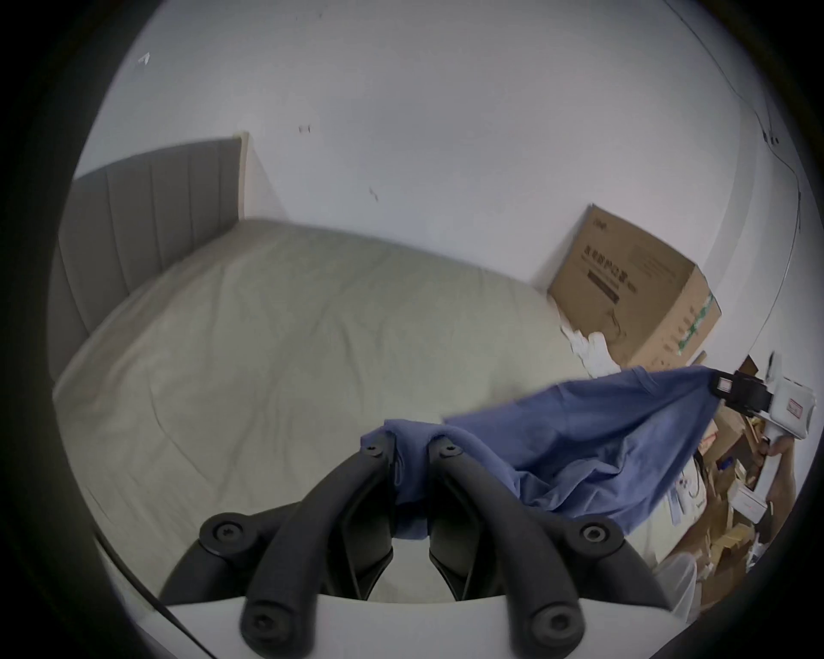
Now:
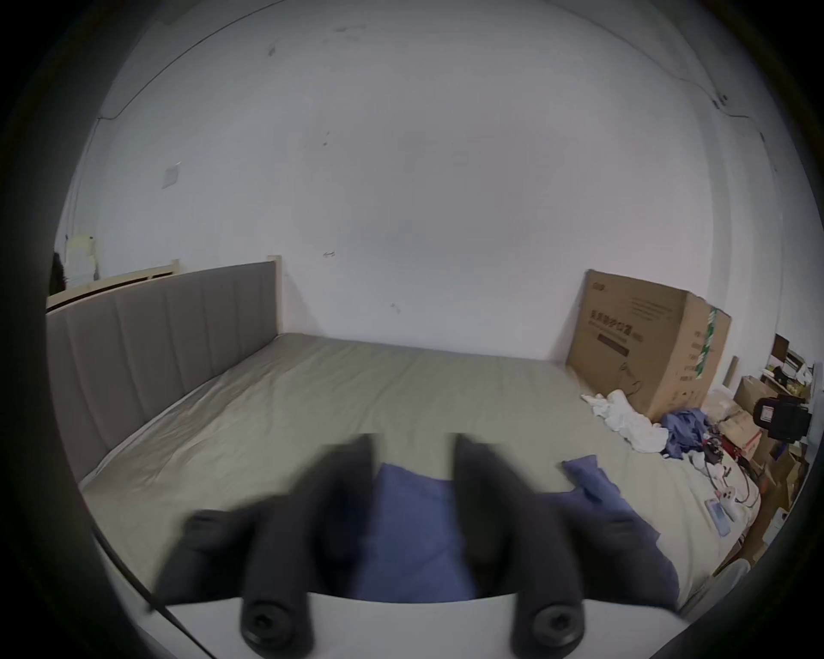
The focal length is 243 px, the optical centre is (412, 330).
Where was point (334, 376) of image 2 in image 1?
[294, 264]
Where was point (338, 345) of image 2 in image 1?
[303, 232]
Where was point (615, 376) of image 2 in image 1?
[598, 319]
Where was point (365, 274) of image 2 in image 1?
[344, 154]
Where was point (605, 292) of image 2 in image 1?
[605, 232]
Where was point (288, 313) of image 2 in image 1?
[250, 194]
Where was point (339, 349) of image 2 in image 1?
[304, 236]
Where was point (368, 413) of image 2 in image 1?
[330, 308]
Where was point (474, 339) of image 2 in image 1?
[456, 243]
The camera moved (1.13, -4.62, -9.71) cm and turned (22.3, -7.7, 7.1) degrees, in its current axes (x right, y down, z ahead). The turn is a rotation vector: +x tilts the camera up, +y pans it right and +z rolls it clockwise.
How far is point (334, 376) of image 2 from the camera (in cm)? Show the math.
In image 1: (294, 264)
Lens distortion: too large to triangulate
Depth ≈ 77.8 cm
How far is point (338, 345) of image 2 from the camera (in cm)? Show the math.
In image 1: (303, 232)
Lens distortion: too large to triangulate
Depth ≈ 103.5 cm
